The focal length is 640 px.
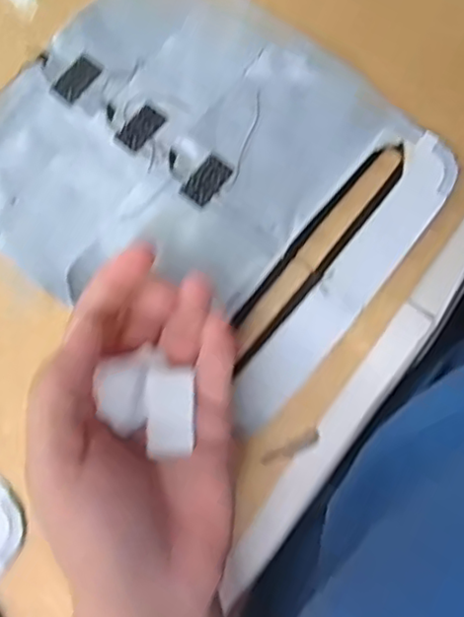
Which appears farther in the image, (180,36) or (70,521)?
(180,36)

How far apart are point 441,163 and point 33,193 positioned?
0.728 feet

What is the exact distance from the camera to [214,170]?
1.095 feet

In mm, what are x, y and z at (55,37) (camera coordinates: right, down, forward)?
(-101, -155, 343)

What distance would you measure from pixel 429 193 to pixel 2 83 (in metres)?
0.245

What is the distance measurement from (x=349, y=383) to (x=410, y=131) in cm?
14.1

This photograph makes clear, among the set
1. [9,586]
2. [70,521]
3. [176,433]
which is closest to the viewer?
[70,521]

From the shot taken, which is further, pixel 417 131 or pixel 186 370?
pixel 417 131

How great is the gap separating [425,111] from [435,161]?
3.0cm

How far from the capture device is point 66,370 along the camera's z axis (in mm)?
243

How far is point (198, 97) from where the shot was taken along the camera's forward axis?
1.119ft

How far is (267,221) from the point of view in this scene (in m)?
0.335

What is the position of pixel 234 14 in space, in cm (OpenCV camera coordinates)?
(0.1, -16.9, 34.5)

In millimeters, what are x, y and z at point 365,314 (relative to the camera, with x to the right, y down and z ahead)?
(70, 2, 339)

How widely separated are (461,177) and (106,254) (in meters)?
0.197

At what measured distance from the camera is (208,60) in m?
0.343

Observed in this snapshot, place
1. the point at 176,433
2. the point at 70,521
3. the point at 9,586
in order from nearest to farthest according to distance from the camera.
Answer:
1. the point at 70,521
2. the point at 176,433
3. the point at 9,586

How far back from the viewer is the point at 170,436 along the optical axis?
27.0 centimetres

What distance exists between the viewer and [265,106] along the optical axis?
1.117 ft

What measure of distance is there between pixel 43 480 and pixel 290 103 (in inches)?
8.98

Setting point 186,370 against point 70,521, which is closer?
point 70,521

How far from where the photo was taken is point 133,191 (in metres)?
0.333

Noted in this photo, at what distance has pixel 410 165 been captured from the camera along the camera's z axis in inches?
13.53
